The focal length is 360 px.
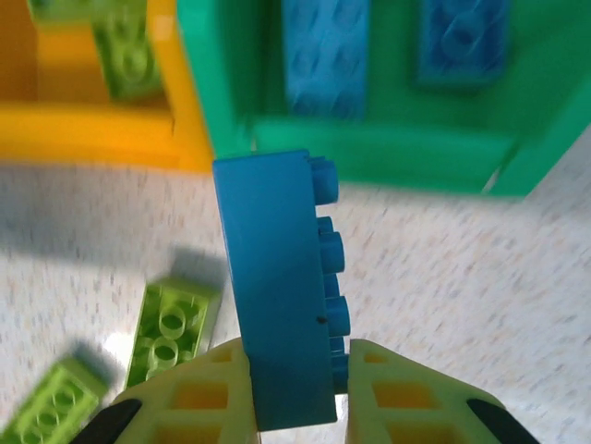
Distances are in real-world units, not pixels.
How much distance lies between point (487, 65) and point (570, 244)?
0.09 m

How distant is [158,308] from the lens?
174mm

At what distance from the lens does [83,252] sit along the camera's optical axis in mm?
195

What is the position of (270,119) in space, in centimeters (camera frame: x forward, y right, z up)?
(12.9, -1.0, 3.8)

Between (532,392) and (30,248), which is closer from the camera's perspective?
(532,392)

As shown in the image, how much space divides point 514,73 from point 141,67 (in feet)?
0.52

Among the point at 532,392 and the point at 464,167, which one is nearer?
the point at 464,167

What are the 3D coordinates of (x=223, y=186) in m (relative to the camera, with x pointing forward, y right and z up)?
(0.074, -0.015, 0.008)

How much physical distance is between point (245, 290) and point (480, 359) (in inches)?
5.84

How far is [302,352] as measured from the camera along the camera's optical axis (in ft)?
0.27

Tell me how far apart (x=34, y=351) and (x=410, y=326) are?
209 millimetres

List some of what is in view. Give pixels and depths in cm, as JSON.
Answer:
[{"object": "green bin", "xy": [368, 153], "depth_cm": 13.2}]

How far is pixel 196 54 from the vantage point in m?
0.10

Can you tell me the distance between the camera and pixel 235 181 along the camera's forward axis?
0.07 meters

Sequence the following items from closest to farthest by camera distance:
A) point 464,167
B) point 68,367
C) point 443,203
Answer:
point 464,167 < point 443,203 < point 68,367

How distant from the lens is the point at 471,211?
0.17 meters

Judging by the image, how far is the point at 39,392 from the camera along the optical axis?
7.70 inches

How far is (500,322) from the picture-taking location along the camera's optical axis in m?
0.17
